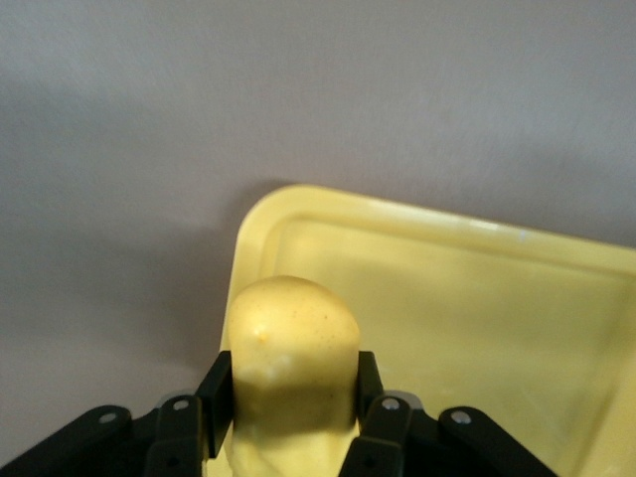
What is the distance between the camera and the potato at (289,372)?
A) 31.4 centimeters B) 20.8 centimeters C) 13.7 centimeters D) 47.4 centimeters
C
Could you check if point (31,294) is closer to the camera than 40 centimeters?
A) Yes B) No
A
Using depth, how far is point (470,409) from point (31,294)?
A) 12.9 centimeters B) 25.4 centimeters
B
